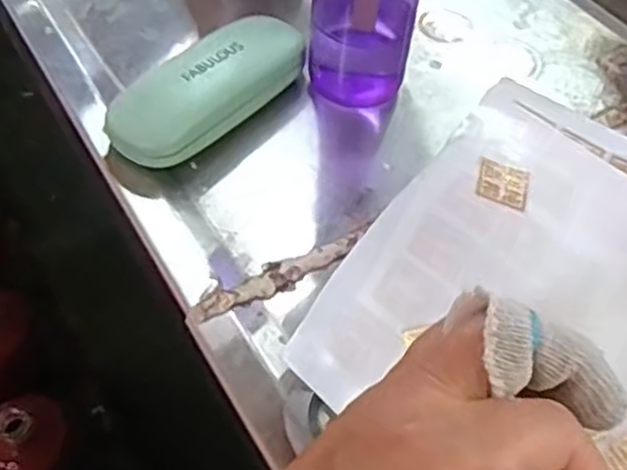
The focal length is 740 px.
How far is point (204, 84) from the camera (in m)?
0.481
